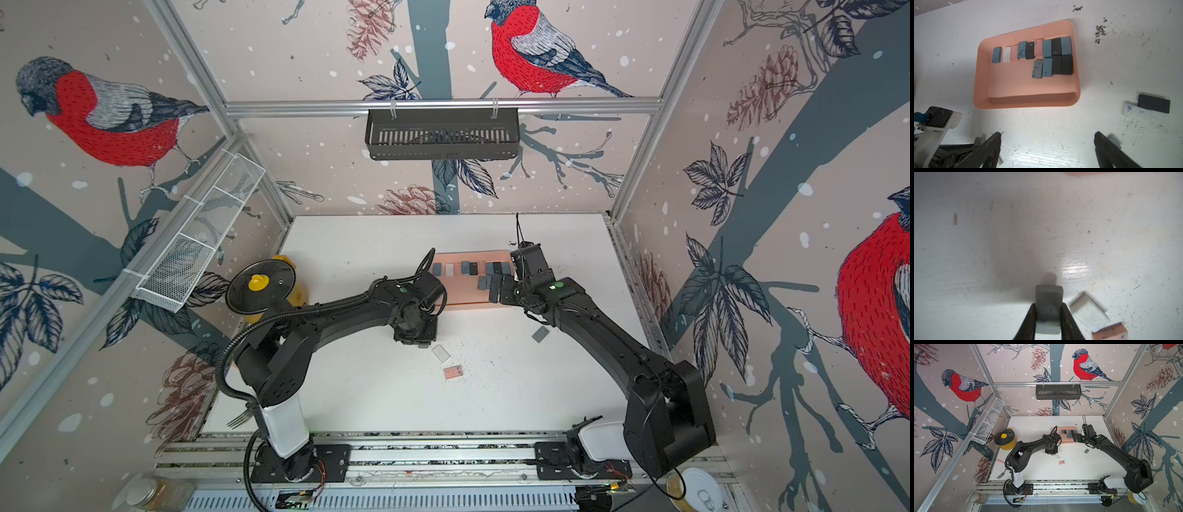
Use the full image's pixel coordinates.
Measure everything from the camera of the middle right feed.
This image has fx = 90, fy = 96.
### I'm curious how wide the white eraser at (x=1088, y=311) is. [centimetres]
about 2.6 cm

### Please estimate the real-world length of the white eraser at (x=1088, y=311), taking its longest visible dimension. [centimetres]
about 4.9 cm

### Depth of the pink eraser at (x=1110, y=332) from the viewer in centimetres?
about 12.5 cm

